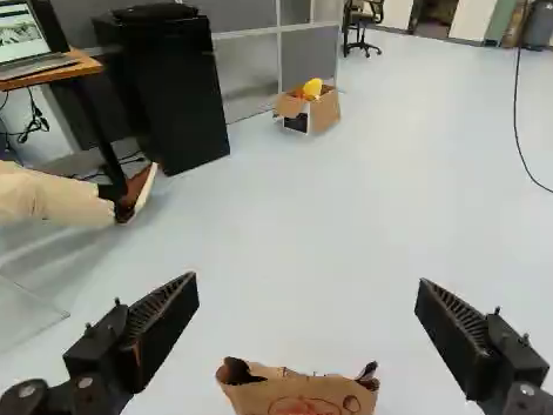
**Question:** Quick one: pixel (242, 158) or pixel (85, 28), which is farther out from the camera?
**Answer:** Pixel (242, 158)

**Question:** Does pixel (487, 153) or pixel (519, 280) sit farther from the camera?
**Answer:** Pixel (487, 153)

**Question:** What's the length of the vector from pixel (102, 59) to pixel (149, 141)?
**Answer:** 0.43 m

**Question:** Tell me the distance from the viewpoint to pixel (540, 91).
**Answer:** 3.21 m

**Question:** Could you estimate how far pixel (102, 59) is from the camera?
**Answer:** 1.43 m

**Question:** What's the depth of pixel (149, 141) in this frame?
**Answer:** 1.70 m

